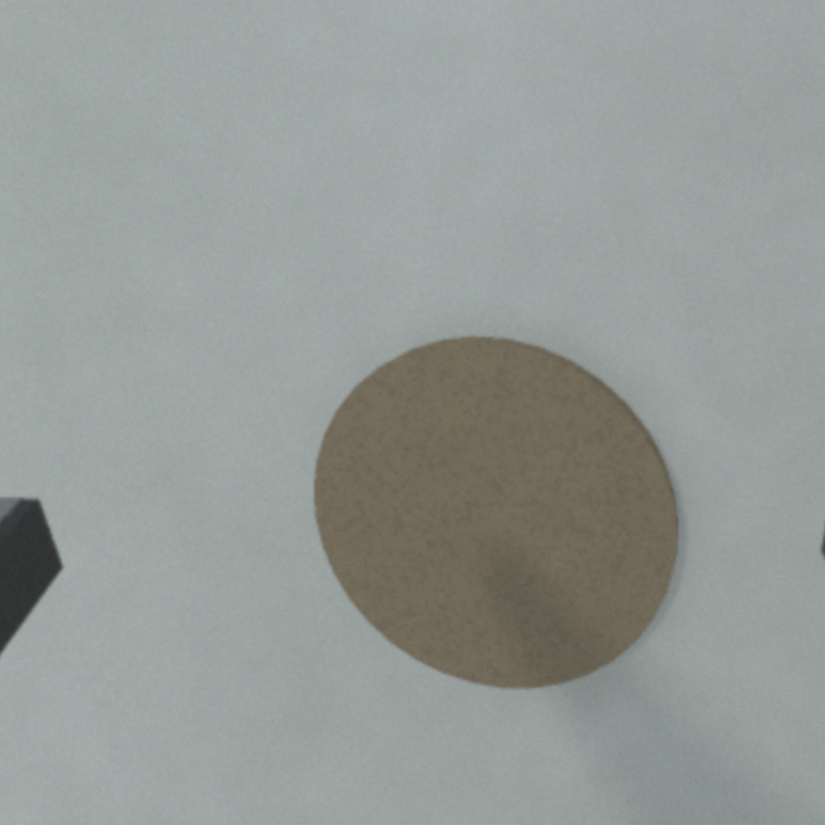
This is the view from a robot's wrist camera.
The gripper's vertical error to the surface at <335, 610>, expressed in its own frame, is 8.0 cm down.
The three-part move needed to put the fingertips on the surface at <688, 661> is 5.0 cm right, 7.5 cm down and 5.0 cm forward.
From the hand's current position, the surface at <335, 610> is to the left.
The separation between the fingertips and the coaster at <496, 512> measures 7.8 cm.
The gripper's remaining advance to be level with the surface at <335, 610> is 7.3 cm.
